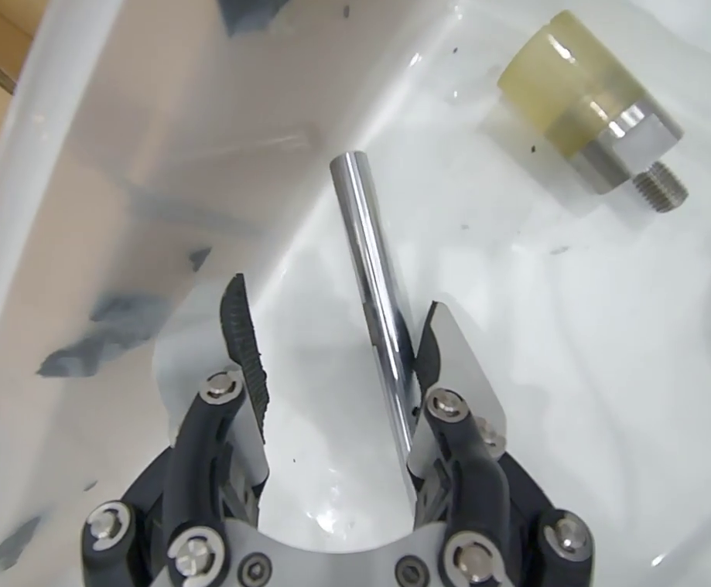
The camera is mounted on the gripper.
How far is the surface at [480, 51] from where the picture was taken? Give it in inches. A rough figure will do. Tell me briefly.

Approximately 5 inches.

The surface at [230, 464] and the shiny metal rod at [369, 271]: which one is nearer to the camera? Answer in a sentence.

The surface at [230, 464] sits closer.

Give me the range from the camera to the surface at [582, 49]. Give it in inches. A rough figure will do. Tell me briefly.

Looks like 4 inches.

If you measured from the camera, would the surface at [445, 445] or the surface at [531, 276] be closer? Answer in a sentence.

The surface at [445, 445] is closest.

From where this photo was taken, how far away is the surface at [680, 435]? Give it in inches. A rough figure will do. Tell me briefly.

About 5 inches from the camera.

Give the 3D distance separating the surface at [680, 435] and the shiny metal rod at [369, 271]. Give it in inches. A rough figure will do. Tell me briefly.

Around 4 inches, point to point.

Estimate the camera's range to the surface at [423, 371]. Give it in inches. A rough figure will do. Tell me briefly.

Looks like 4 inches.

